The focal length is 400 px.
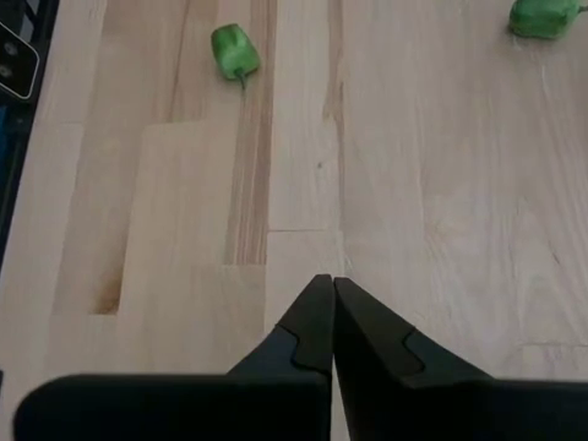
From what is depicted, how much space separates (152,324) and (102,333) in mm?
34

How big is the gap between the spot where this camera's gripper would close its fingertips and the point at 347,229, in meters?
0.135

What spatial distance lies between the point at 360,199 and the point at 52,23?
290mm

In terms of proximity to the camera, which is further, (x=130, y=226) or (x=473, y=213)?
(x=130, y=226)

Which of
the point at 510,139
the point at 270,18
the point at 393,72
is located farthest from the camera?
the point at 270,18

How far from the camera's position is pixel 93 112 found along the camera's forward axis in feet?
0.964

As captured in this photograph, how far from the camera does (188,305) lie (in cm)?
24.4

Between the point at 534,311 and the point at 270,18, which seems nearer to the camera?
the point at 534,311

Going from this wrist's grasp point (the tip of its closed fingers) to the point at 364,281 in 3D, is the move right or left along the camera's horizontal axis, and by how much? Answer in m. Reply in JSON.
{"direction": "right", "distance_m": 0.029}

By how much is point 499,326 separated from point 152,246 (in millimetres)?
212

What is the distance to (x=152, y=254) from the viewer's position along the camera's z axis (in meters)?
0.257

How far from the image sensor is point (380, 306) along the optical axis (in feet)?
0.278

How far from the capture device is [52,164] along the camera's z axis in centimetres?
28.7

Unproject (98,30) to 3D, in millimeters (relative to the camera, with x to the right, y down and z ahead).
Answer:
(-154, -150, 314)

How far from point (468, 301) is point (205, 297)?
15.4cm

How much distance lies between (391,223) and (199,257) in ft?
0.396

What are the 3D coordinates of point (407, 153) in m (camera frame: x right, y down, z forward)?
(0.071, -0.042, 0.248)

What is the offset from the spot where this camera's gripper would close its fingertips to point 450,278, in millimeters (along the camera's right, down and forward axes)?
(77, 14, 116)

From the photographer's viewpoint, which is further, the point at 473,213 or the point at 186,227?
the point at 186,227

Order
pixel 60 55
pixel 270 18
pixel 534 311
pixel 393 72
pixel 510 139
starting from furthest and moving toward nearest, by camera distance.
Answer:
pixel 60 55 > pixel 270 18 > pixel 393 72 > pixel 510 139 > pixel 534 311

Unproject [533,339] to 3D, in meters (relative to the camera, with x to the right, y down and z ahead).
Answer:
(0.128, 0.064, 0.210)

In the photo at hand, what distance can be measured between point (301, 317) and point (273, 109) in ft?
0.706

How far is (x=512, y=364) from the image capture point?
208 mm

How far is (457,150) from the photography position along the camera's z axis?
24.3cm

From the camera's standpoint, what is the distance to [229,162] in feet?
0.871

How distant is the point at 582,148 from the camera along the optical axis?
232mm

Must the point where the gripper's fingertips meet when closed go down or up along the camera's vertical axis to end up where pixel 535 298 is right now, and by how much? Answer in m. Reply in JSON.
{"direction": "down", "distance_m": 0.023}
